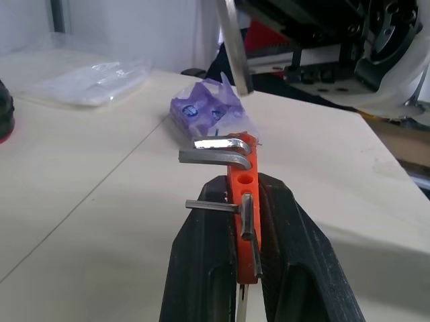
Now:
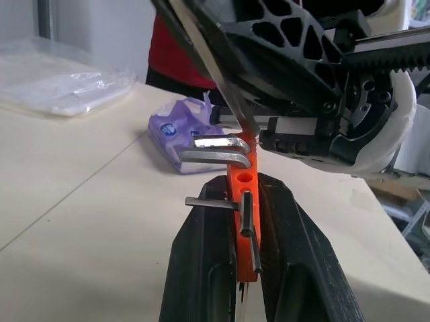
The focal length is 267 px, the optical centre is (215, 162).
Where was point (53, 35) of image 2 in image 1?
[67, 29]
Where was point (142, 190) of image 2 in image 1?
[171, 169]
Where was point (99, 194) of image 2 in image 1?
[133, 175]
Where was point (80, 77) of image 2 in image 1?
[100, 68]
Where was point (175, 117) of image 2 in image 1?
[195, 99]
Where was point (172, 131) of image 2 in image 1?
[194, 112]
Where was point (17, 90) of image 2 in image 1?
[46, 85]
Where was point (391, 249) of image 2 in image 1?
[416, 213]
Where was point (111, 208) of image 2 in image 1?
[146, 187]
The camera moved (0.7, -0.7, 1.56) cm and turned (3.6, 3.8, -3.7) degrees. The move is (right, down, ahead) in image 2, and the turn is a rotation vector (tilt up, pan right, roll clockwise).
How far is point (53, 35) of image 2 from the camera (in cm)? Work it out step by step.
Match in image 1: (67, 29)
Lens distortion: small
Without the rotation = (67, 29) rotated by (-3.6, -3.8, 3.7) degrees = (57, 35)
Shift in x = 57 - 53 = 4 px, too small to triangulate
Depth ≈ 88.1 cm
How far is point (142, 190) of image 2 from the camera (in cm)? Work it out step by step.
Match in image 1: (171, 169)
Lens distortion: small
Without the rotation = (171, 169) rotated by (-3.6, -3.8, 3.7) degrees = (151, 183)
Shift in x = 151 - 142 = 9 px, too small to triangulate
Depth ≈ 29.6 cm
